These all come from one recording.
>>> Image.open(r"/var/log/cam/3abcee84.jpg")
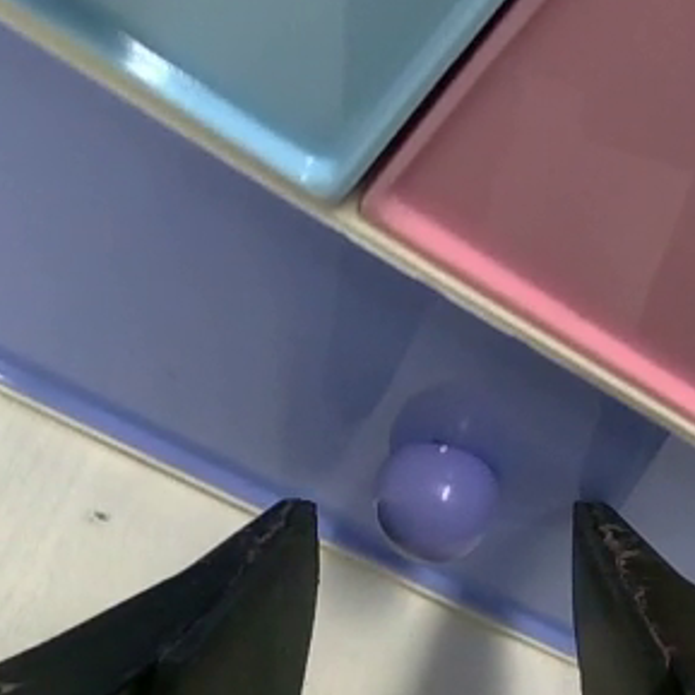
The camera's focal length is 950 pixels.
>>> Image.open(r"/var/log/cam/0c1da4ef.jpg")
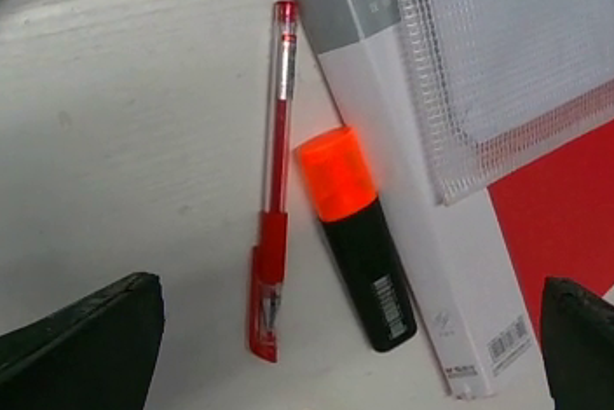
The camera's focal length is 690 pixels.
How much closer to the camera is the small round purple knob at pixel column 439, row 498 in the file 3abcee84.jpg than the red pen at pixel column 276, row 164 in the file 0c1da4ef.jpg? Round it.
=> 0.14 m
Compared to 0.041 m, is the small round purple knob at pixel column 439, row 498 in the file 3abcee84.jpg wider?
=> nope
